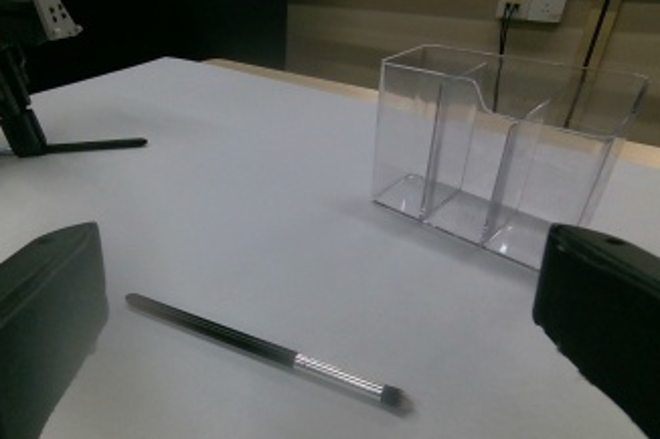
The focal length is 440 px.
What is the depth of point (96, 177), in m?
0.368
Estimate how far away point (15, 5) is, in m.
0.344
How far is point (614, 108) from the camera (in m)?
0.233
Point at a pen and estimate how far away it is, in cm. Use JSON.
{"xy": [387, 395], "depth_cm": 18.3}
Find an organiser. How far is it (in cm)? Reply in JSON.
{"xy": [505, 126], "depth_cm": 22.8}
